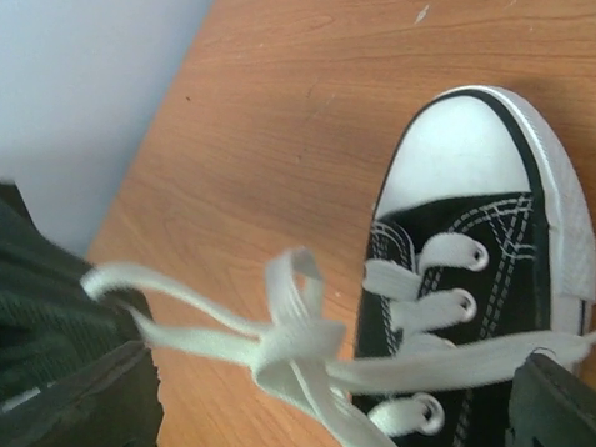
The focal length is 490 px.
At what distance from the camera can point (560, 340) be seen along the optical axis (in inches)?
5.32

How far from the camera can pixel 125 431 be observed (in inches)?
3.33

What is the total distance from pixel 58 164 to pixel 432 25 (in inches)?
21.17

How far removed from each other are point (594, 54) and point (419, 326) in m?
0.135

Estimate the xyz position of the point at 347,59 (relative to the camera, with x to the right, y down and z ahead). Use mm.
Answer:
(34, -112, 327)

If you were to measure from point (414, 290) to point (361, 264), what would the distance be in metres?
0.095

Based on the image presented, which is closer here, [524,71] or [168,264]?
[524,71]

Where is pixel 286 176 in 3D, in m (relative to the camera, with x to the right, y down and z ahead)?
(-0.007, -0.032, 0.334)

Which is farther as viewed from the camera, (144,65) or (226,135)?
(144,65)

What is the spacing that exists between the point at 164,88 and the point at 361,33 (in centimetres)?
42.1

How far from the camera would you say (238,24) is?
52.3 cm

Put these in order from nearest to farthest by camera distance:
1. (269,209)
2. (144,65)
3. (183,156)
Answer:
(269,209)
(183,156)
(144,65)

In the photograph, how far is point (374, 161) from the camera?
0.269m

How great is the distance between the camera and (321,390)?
0.118 m

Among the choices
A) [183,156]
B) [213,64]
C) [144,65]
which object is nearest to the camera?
[183,156]

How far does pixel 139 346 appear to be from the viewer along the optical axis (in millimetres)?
95

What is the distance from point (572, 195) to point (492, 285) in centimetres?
4.2

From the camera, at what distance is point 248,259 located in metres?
0.335

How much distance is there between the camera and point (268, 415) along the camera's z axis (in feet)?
0.870

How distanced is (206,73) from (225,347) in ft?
1.553

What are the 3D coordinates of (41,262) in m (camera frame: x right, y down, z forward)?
(-0.066, 0.010, 0.132)

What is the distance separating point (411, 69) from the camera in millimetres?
271

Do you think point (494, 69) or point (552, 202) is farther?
point (494, 69)
